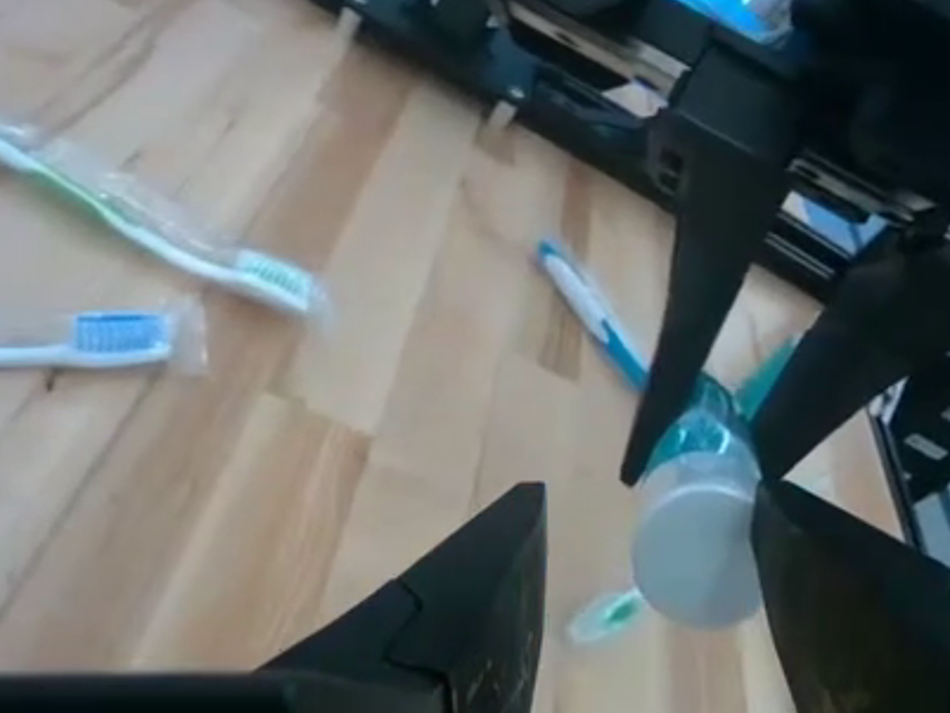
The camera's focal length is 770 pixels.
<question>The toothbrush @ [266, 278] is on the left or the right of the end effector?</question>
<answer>Left</answer>
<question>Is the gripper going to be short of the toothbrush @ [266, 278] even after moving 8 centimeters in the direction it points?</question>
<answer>Yes</answer>
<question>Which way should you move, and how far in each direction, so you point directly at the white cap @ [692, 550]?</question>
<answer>Right 0.5 centimeters and down 0.9 centimeters</answer>
